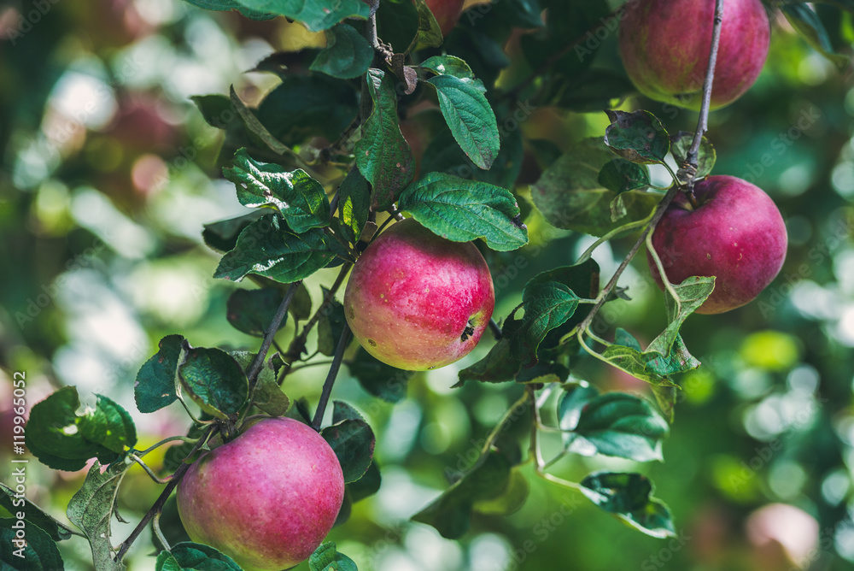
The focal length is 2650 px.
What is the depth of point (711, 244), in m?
1.15
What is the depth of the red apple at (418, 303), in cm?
111.4
